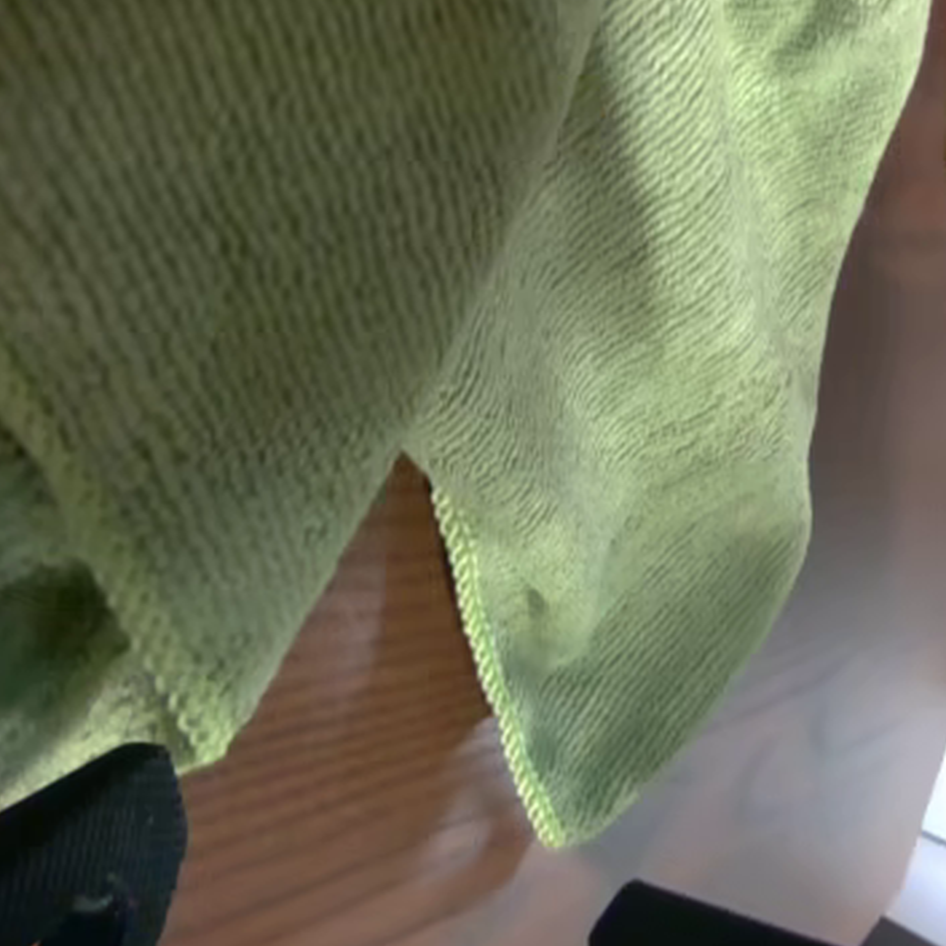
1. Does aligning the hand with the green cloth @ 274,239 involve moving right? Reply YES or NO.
NO
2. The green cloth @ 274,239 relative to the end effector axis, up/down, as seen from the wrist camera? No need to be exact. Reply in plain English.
Looks like 0.05 m up.
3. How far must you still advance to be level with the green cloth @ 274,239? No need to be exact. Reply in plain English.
That'd be 0.02 m.
